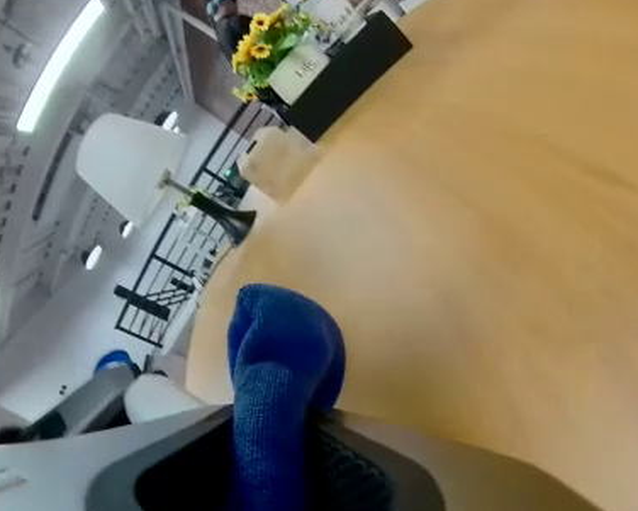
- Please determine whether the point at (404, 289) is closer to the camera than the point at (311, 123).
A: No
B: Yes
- B
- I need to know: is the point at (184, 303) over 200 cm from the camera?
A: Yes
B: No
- A
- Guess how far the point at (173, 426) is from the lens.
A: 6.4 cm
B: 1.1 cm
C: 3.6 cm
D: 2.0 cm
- A
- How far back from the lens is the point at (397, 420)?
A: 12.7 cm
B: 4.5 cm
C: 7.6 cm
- A
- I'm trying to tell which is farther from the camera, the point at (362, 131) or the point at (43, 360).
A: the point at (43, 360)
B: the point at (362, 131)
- A
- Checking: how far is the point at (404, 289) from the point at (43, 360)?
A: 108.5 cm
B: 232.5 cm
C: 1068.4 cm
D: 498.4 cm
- D
